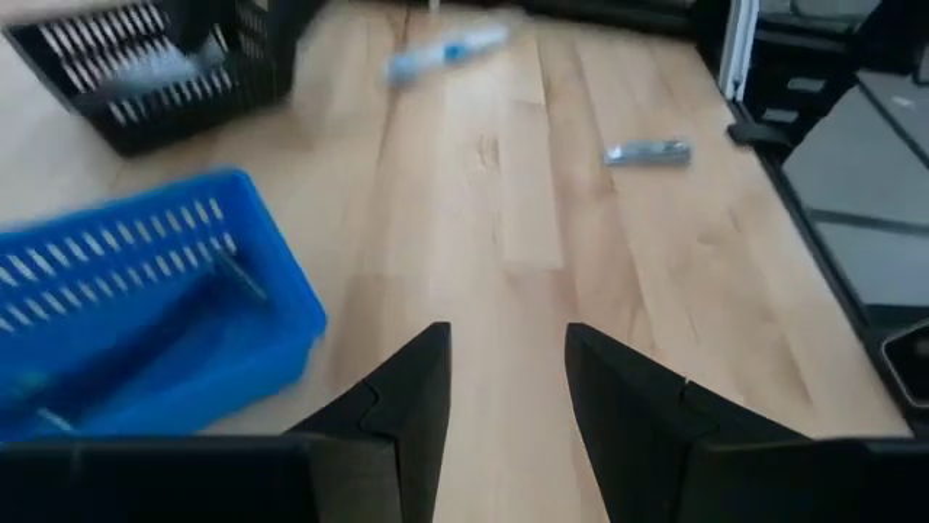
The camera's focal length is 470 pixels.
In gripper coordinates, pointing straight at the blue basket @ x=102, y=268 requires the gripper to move down.
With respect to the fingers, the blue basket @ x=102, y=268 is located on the left.
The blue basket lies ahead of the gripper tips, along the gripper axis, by 12.3 centimeters.
